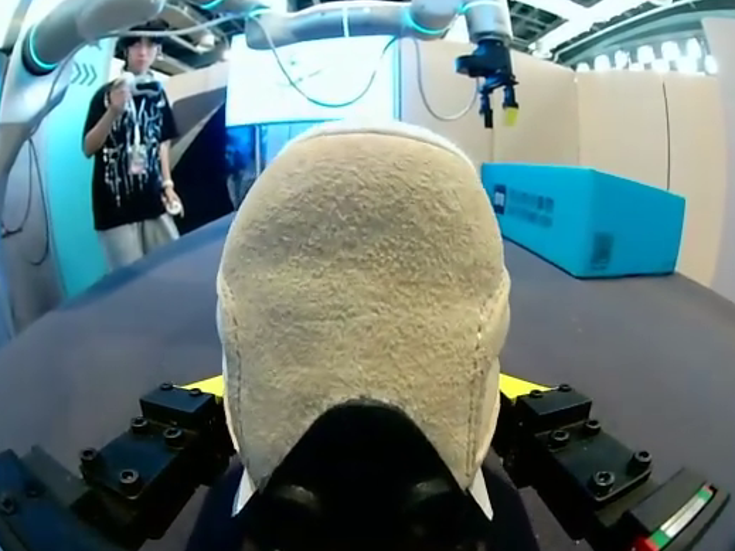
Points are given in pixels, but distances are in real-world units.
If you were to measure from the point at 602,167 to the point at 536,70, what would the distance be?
890 millimetres

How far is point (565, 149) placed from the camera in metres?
1.788

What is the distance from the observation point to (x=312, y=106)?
1575mm

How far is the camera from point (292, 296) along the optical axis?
0.168 ft

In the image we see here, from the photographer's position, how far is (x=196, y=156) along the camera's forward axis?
1.546m

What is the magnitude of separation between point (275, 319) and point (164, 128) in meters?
1.627

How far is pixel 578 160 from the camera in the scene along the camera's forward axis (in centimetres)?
181.4

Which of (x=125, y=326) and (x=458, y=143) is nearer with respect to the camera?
(x=125, y=326)

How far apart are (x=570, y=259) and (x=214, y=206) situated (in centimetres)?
201.1

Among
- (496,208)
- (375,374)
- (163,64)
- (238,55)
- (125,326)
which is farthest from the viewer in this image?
(163,64)

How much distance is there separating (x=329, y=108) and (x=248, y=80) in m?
0.574

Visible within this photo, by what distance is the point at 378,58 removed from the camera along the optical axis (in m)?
1.481

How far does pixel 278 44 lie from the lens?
522 mm

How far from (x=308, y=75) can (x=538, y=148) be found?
168.3 centimetres

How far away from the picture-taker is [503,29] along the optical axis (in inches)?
15.69

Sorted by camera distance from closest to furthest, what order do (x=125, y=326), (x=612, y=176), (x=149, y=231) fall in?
(x=125, y=326) → (x=612, y=176) → (x=149, y=231)

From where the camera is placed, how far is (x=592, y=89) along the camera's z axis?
4.781ft

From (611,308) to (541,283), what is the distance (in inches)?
3.57

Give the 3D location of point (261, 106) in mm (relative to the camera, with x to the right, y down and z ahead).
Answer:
(-659, -1036, 1548)

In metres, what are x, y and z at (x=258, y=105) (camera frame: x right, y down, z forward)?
(-0.678, -1.047, 1.543)

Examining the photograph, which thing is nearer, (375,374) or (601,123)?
(375,374)

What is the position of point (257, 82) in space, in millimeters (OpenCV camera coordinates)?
(-691, -1194, 1484)
